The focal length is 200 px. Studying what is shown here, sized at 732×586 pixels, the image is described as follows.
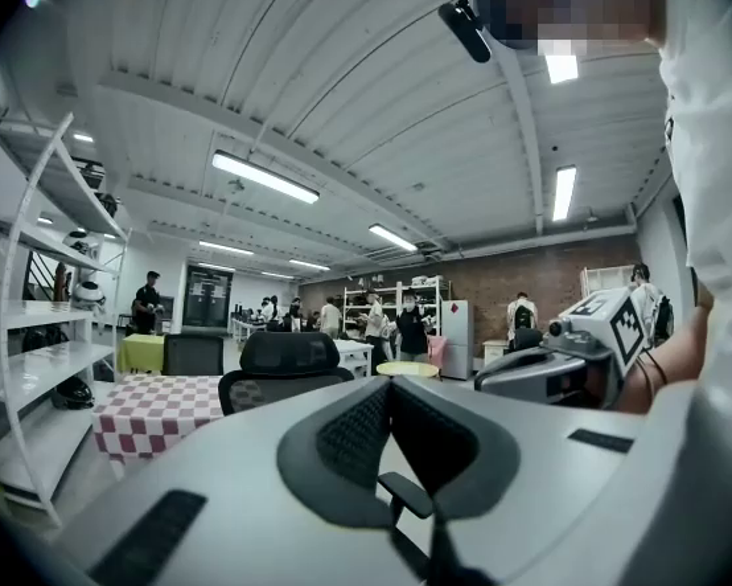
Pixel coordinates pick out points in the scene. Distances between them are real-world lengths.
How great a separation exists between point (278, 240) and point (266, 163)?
2.780 meters

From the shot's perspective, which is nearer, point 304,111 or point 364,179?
point 304,111

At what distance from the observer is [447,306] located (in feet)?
12.218

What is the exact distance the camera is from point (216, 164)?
4.883 ft

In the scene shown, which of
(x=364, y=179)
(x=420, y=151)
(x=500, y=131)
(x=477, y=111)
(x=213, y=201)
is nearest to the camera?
(x=477, y=111)

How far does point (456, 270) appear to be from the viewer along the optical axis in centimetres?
420.3

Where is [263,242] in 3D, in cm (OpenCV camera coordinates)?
(-267.3, -126.9, 481.6)

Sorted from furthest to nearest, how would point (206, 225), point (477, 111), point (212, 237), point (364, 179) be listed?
point (212, 237) > point (206, 225) > point (364, 179) > point (477, 111)

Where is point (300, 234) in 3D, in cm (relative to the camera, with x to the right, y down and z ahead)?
(-136.0, -118.4, 392.7)

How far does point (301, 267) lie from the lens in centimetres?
564.3

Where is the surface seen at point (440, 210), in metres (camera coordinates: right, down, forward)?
(1.218, -1.347, 2.966)

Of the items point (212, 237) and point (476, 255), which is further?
point (212, 237)

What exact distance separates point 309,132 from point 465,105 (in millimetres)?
1477

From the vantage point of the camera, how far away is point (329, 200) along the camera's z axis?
2.910 metres

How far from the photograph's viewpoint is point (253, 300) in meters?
5.367

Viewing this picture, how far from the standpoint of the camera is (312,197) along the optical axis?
217.2 centimetres

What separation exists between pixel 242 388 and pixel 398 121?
2.191 metres

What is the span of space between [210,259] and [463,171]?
615.1cm

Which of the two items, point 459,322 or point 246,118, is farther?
point 459,322

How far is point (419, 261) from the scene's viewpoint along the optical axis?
181.19 inches

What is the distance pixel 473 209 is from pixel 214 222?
503.8 cm

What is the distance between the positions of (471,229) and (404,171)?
210.7cm

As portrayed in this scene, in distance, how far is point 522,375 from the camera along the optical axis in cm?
13.9
